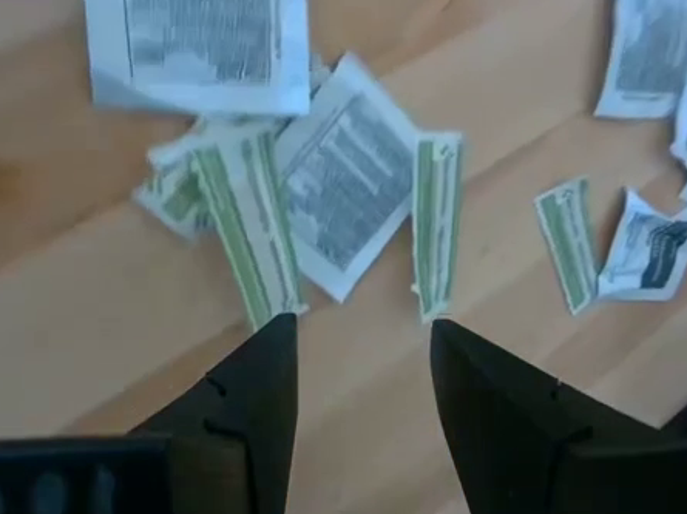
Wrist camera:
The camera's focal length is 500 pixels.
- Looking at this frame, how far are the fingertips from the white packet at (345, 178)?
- 0.057 meters.
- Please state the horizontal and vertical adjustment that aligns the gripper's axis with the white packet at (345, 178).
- Left 0.004 meters and up 0.025 meters.
